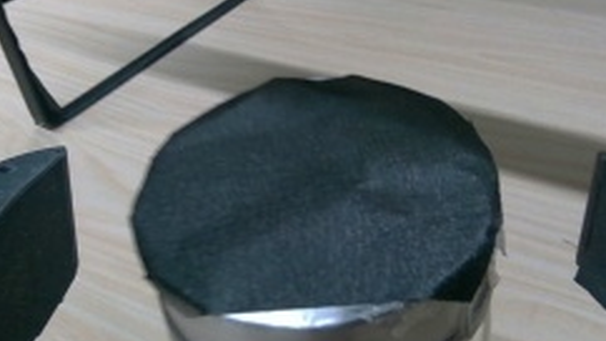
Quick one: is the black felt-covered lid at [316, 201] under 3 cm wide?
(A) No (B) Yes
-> A
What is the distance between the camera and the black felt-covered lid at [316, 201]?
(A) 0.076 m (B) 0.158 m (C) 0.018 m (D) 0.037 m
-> A
